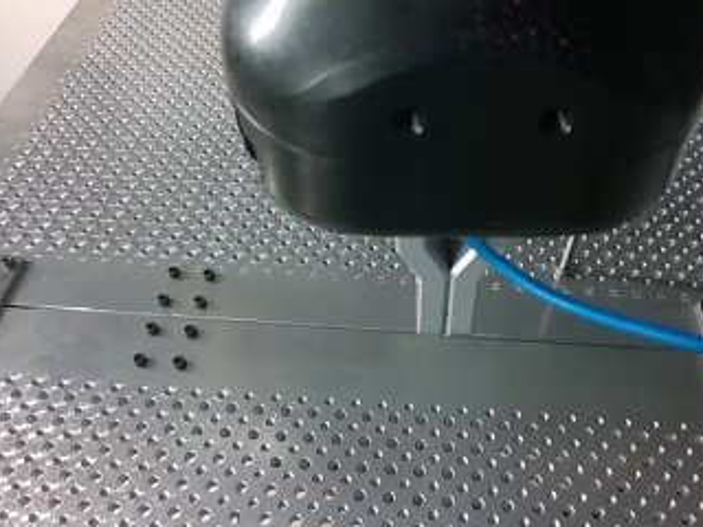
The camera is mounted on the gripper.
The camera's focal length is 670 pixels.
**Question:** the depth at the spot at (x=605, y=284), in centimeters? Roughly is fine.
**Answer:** About 56 cm.

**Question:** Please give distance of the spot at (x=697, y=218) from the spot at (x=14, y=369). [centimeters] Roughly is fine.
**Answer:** About 60 cm.

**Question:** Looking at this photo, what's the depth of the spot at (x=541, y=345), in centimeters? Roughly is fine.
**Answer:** About 52 cm.

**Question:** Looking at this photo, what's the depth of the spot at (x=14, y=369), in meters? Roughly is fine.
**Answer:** About 0.53 m.

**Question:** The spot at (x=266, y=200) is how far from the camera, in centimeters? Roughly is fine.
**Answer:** About 65 cm.

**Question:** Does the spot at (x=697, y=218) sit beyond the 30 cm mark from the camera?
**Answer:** Yes.

